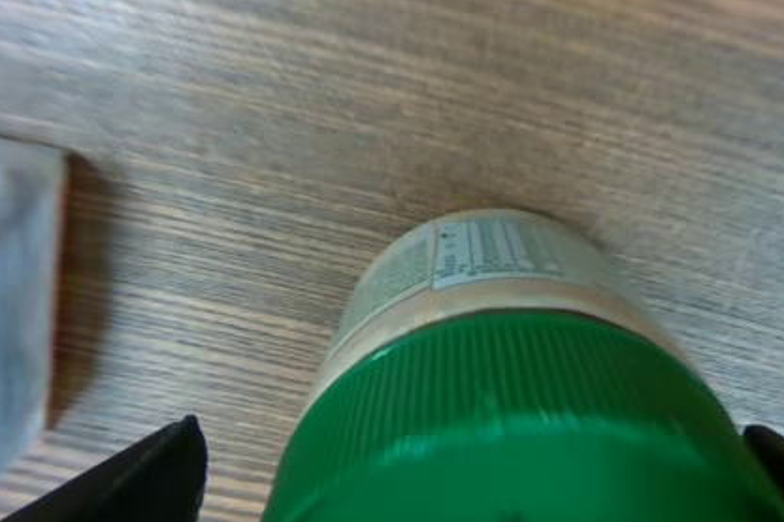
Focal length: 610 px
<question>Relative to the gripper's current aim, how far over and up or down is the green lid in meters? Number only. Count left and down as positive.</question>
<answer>-0.005, -0.027</answer>
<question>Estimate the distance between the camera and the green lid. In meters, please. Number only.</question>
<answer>0.060</answer>
